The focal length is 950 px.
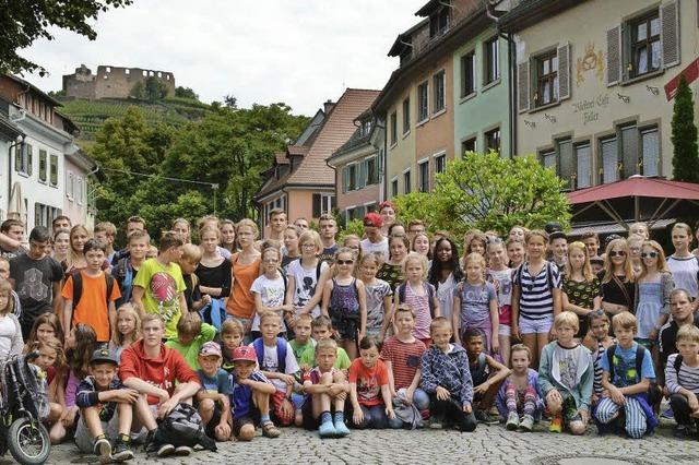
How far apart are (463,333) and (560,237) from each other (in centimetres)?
170

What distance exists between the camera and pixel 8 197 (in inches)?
1519

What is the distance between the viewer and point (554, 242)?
1076 centimetres

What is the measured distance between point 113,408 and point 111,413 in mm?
42

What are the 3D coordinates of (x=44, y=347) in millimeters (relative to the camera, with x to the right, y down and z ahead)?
(-2763, 1043, 8594)

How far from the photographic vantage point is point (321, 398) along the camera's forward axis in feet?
30.1

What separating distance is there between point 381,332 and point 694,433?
3.32 m

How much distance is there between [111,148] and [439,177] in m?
60.5

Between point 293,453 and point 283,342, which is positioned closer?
point 293,453

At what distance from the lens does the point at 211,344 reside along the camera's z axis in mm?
8828

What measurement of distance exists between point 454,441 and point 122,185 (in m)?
64.2

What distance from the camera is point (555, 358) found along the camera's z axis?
374 inches

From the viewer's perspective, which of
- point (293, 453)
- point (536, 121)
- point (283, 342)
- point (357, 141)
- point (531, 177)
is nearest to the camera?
point (293, 453)

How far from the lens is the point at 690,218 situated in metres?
18.9

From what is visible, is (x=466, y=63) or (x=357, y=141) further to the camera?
(x=357, y=141)

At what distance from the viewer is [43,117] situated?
4500 cm

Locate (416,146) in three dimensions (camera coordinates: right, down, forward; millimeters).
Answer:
(2438, -3112, 34469)

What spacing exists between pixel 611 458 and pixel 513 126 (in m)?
19.3

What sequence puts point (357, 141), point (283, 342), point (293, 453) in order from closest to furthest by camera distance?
1. point (293, 453)
2. point (283, 342)
3. point (357, 141)

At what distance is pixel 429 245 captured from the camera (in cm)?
1169

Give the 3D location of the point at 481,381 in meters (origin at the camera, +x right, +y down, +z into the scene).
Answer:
(1.36, 1.54, 9.80)

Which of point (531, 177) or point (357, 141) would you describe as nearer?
point (531, 177)

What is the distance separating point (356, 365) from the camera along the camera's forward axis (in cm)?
950
